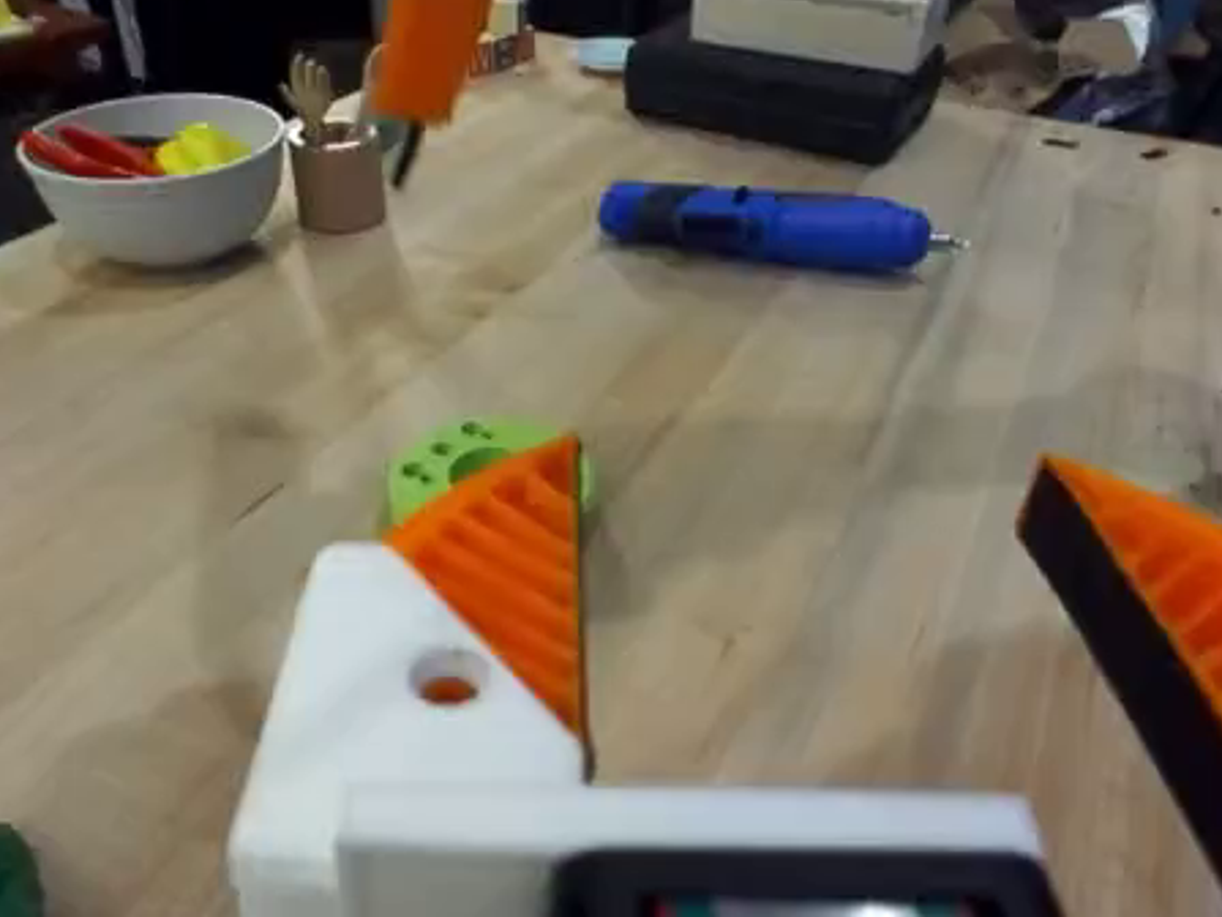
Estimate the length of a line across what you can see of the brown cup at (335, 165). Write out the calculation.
Real size: about 7.1 cm
Edge pixels: (335, 121), (335, 233)
Apparent size = 233 - 121 = 112 px
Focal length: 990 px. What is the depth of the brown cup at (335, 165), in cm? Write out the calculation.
Depth = focal length * real size / apparent size = 990 * 7.1 / 112 = 62.8 cm
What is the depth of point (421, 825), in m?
0.100
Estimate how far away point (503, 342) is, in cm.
55.1
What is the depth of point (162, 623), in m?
0.380
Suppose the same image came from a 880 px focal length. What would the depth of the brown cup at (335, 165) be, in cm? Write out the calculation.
Depth = focal length * real size / apparent size = 880 * 7.1 / 112 = 55.8 cm
